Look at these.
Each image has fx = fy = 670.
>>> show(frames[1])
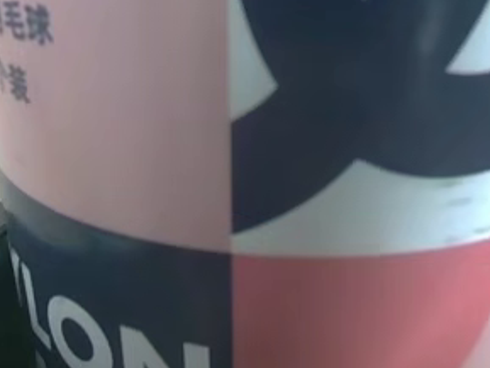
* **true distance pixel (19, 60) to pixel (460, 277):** 0.040 m
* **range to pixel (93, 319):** 0.058 m
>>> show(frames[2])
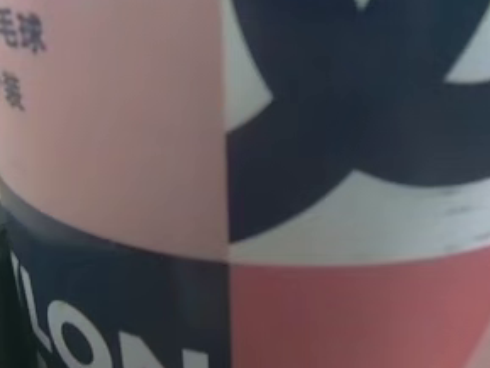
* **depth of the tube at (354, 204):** 0.051 m
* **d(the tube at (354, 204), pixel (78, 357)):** 0.028 m
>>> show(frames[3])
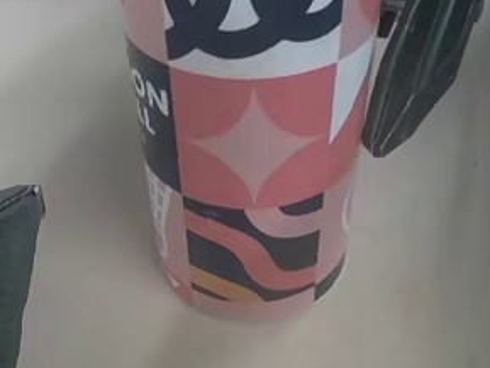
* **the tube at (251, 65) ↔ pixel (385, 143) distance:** 0.058 m
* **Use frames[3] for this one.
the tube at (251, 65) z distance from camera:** 0.146 m
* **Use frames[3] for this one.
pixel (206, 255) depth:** 0.191 m
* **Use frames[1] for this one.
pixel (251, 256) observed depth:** 0.053 m
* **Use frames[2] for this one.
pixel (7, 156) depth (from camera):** 0.058 m
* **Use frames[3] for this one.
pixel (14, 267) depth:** 0.088 m
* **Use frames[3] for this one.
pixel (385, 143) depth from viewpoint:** 0.188 m
